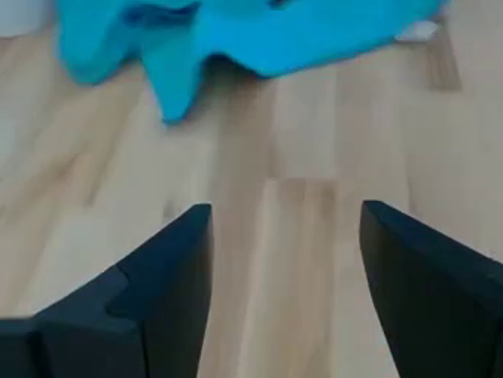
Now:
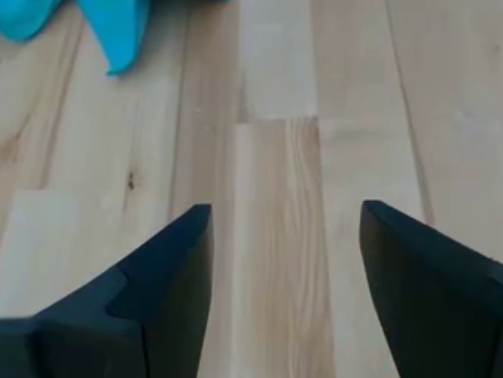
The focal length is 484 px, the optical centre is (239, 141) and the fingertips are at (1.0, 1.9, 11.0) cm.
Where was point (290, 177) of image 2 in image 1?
[307, 227]
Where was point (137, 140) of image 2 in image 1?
[178, 180]
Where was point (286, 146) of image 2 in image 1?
[305, 202]
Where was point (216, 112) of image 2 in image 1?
[248, 168]
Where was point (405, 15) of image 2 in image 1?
[414, 113]
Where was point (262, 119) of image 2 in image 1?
[287, 177]
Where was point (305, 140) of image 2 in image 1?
[322, 199]
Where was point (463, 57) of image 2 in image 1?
[458, 152]
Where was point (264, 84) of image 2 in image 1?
[291, 150]
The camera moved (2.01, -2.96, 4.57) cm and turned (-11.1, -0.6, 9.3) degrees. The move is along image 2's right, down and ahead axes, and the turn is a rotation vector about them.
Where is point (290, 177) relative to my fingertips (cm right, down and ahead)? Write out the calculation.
Match in image 1: (307, 227)
Lens distortion: small
Corrected for the turn = (307, 227) rotated by (11.1, 0.6, -9.3) degrees = (317, 120)
Parallax in y = 120 - 177 = -57 px
Pixels from centre = 120 - 141 = -21 px
Depth = (focal length · move down - pixels from centre · move ahead) / parallax = (484 · (-2.96) - (-21) · 4.57) / (-57) = (-1432.64 - (-95.97)) / (-57) = -1336.67 / (-57) = 23.5 cm
Right of the camera = (x - centre x) · depth / focal length = (290 - 239) · 23.5 / 484 = 2.5 cm
Down from the camera = (y - centre y) · depth / focal length = (177 - 141) · 23.5 / 484 = 1.7 cm
Offset = (right, down, depth) - fingertips = (2.5, 1.7, 23.5) - (1.0, 1.9, 11.0) = (1.5, -0.2, 12.5) cm
Between the fingers? no
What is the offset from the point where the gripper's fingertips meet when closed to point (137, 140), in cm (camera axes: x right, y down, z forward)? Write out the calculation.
Match in image 1: (178, 180)
Lens distortion: small
Corrected for the turn = (178, 180) rotated by (11.1, 0.6, -9.3) degrees = (183, 95)
Parallax in x = 183 - 137 = 46 px
Pixels from centre = 183 - 239 = -56 px
Depth = (focal length · move right - pixels from centre · move ahead) / parallax = (484 · 2.01 - (-56) · 4.57) / 46 = (972.84 - (-255.92)) / 46 = 1228.76 / 46 = 26.7 cm
Right of the camera = (x - centre x) · depth / focal length = (137 - 239) · 26.7 / 484 = -5.6 cm
Down from the camera = (y - centre y) · depth / focal length = (140 - 141) · 26.7 / 484 = -0.1 cm
Offset = (right, down, depth) - fingertips = (-5.6, -0.1, 26.7) - (1.0, 1.9, 11.0) = (-6.6, -2.0, 15.7) cm
Between the fingers? no
